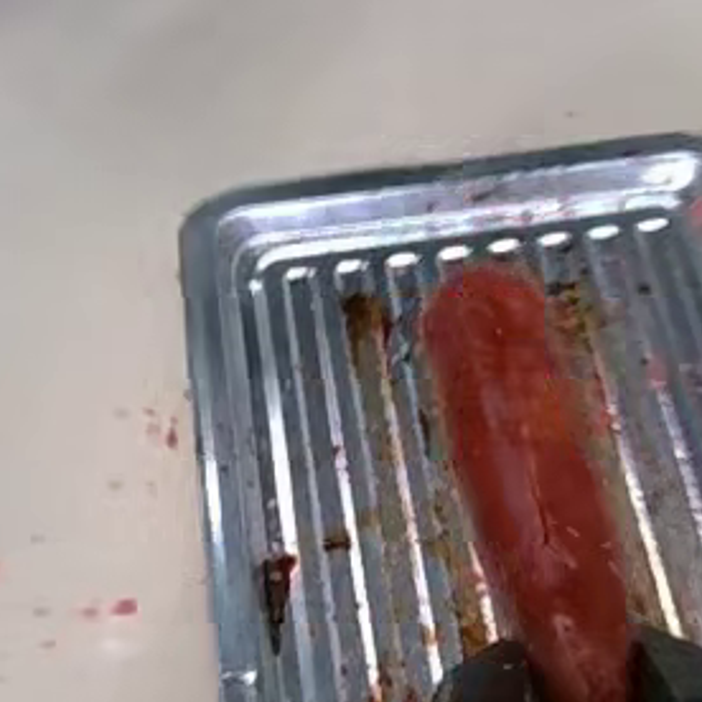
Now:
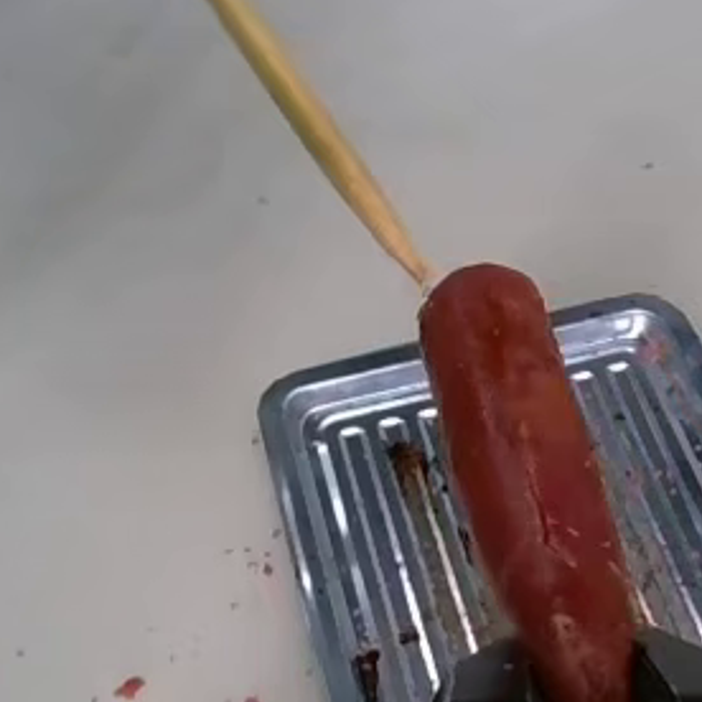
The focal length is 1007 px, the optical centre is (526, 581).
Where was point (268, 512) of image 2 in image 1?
[179, 366]
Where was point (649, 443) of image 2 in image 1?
[680, 326]
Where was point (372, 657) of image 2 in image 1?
[285, 565]
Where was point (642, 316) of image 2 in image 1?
[689, 163]
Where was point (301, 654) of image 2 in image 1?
[197, 552]
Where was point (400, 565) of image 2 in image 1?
[338, 450]
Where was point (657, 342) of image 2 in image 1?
out of view
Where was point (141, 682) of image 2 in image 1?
out of view
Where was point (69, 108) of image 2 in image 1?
out of view
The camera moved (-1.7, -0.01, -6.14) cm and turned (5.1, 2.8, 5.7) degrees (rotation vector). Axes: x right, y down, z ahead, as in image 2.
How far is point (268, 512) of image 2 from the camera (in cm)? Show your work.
In image 1: (179, 366)
Lens distortion: small
With the camera's turn undone = (179, 366) rotated by (-5.1, -2.8, -5.7) degrees = (113, 493)
Parallax in x = 113 − 268 = -155 px
Pixels from centre = 113 − 526 = -413 px
Depth = (focal length × move right − pixels from centre × move ahead) ÷ parallax = (1007 × (-1.7) − (-413) × (-6.14)) ÷ (-155) = (-1711.9 − 2535.82) ÷ (-155) = -4247.72 ÷ (-155) = 27.4 cm
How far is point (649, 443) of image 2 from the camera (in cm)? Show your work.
In image 1: (680, 326)
Lens distortion: small
With the camera's turn undone = (680, 326) rotated by (-5.1, -2.8, -5.7) degrees = (607, 409)
Parallax in x = 607 − 649 = -42 px
Pixels from centre = 607 − 526 = 81 px
Depth = (focal length × move right − pixels from centre × move ahead) ÷ parallax = (1007 × (-1.7) − 81 × (-6.14)) ÷ (-42) = (-1711.9 − (-497.34)) ÷ (-42) = -1214.56 ÷ (-42) = 28.9 cm
